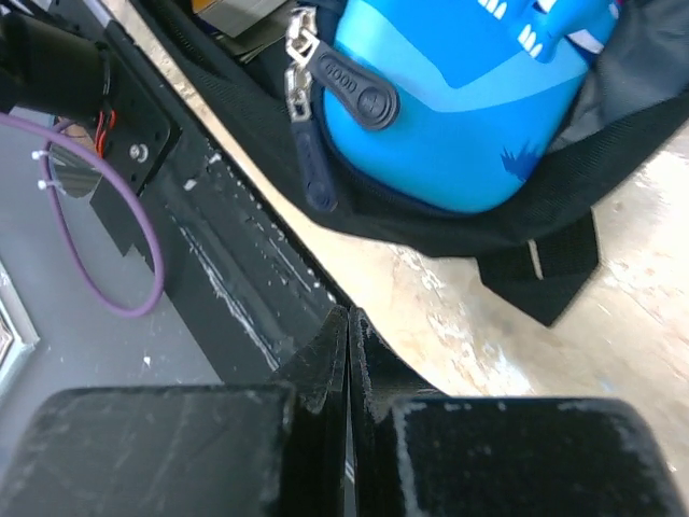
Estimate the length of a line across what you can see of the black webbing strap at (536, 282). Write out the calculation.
True size ≈ 4.6 cm
Edges: (501, 297), (598, 257)
Apparent size = √((598 - 501)² + (297 - 257)²) = 105 px
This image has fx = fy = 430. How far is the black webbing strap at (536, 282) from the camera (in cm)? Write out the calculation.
Distance from the camera = focal length · true size / apparent size = 430 · 4.6 / 105 = 18.8 cm
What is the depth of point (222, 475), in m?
0.030
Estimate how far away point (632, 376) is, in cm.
18.4
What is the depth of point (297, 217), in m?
0.267
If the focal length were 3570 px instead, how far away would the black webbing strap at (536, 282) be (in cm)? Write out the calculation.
Distance from the camera = focal length · true size / apparent size = 3570 · 4.6 / 105 = 156.4 cm
